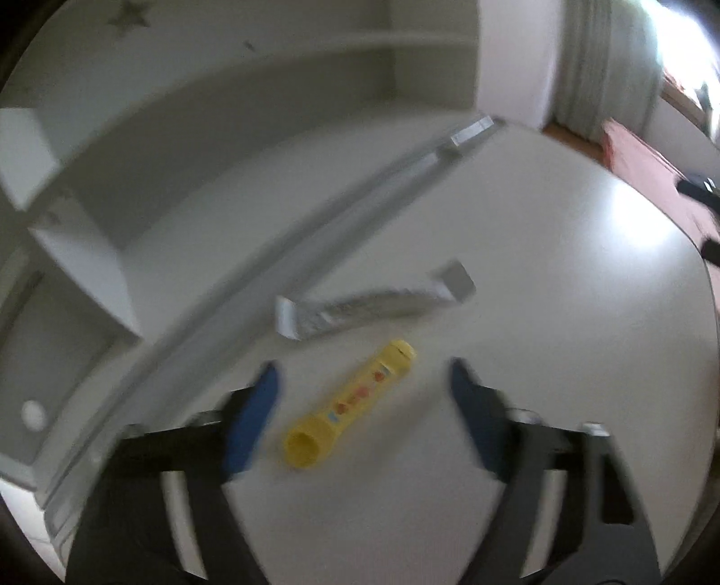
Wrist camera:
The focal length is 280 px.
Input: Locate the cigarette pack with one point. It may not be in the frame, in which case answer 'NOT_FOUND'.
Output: NOT_FOUND
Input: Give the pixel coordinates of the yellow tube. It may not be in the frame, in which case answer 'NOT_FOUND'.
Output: column 351, row 403
